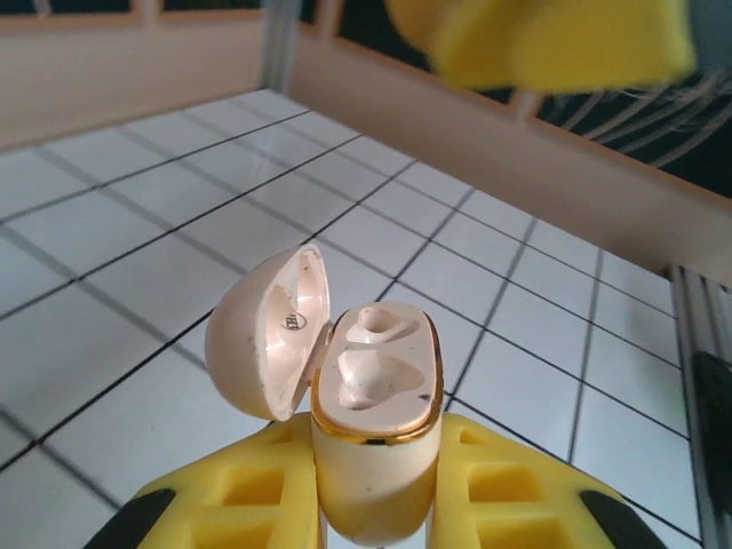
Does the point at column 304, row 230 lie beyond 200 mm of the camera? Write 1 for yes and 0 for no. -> 1
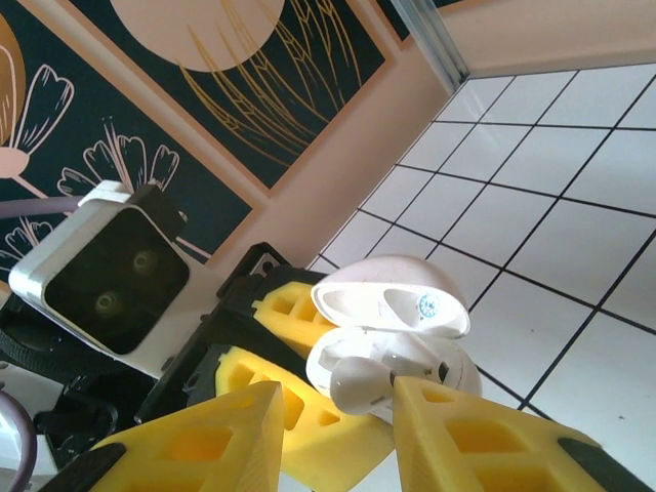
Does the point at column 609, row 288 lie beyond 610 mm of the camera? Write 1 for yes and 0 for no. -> 0
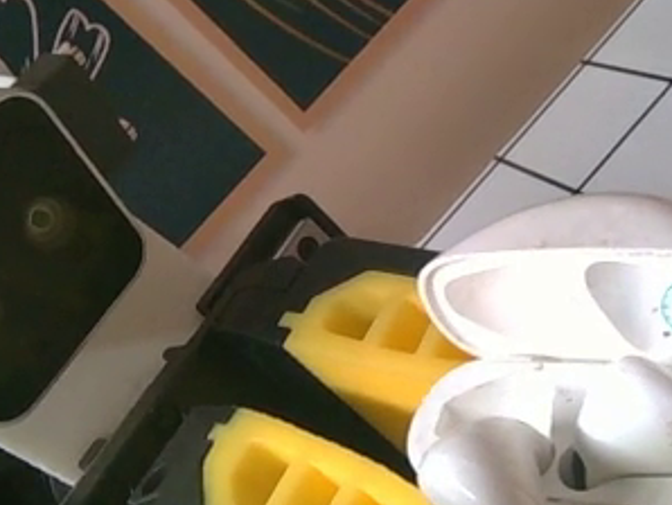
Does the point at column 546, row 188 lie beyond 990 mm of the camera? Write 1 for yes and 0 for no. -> 0
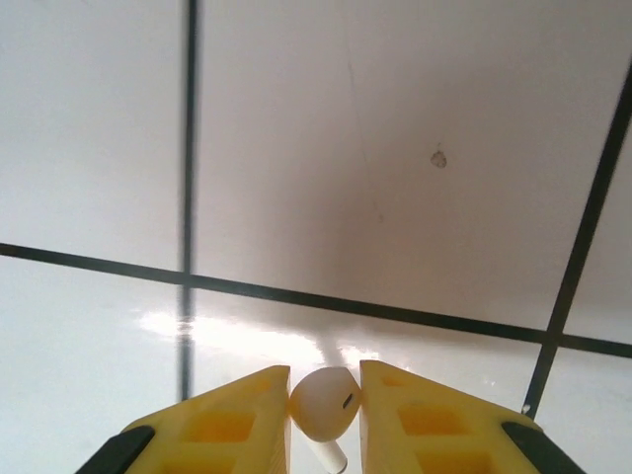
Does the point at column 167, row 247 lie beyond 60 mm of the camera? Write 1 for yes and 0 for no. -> 1
